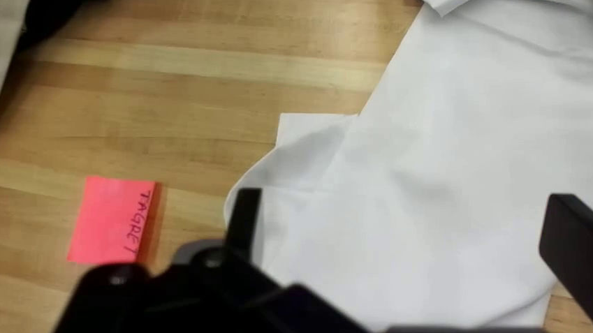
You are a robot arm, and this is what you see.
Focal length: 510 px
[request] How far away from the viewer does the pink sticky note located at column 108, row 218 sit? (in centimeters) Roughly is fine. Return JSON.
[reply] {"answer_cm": 47}
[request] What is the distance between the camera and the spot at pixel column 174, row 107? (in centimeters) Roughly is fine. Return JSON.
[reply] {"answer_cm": 48}
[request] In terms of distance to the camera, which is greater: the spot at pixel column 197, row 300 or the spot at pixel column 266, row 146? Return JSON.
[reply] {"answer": "spot at pixel column 266, row 146"}
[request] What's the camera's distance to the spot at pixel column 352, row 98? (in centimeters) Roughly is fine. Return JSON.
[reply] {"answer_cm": 43}
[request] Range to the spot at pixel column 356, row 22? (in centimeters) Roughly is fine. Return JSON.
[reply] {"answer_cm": 44}
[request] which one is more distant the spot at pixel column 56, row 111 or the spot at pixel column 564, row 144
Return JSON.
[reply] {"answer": "spot at pixel column 56, row 111"}
